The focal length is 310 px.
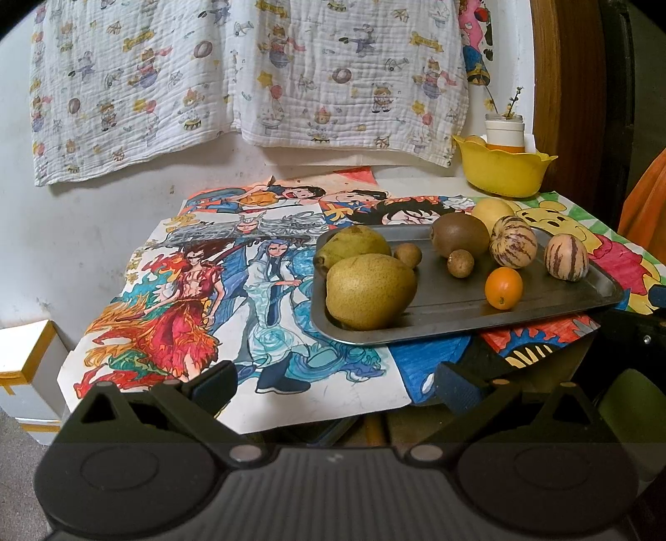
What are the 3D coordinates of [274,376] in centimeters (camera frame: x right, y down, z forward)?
(-3.9, 5.5, 18.7)

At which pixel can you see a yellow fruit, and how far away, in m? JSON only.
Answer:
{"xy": [491, 210], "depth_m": 0.308}

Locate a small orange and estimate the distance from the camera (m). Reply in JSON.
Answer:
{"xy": [504, 288], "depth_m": 0.214}

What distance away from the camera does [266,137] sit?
18.69 inches

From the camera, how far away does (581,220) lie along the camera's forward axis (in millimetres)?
423

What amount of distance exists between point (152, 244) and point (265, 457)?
37.5 centimetres

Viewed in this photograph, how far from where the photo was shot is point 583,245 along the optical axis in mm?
235

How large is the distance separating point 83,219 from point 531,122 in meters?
1.05

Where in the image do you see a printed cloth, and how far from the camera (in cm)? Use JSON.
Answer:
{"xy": [250, 83], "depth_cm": 41.7}

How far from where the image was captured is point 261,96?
433mm

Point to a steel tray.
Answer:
(575, 300)

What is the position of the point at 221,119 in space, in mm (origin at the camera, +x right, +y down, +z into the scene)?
(-212, -313, 479)

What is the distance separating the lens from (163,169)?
519 millimetres

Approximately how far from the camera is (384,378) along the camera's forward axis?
18.4 centimetres

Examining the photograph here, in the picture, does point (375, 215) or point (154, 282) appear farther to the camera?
point (375, 215)

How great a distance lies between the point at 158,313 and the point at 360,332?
18.7 cm

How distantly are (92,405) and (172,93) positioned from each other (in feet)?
1.92

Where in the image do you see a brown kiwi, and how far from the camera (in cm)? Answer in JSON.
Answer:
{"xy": [459, 234], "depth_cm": 28.3}

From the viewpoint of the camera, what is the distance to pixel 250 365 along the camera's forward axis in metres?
0.20

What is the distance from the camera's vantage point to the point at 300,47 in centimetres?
42.6

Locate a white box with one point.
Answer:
(25, 366)

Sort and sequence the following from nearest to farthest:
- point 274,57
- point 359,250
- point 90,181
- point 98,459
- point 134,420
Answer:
point 98,459 → point 134,420 → point 359,250 → point 274,57 → point 90,181

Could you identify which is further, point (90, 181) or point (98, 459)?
point (90, 181)
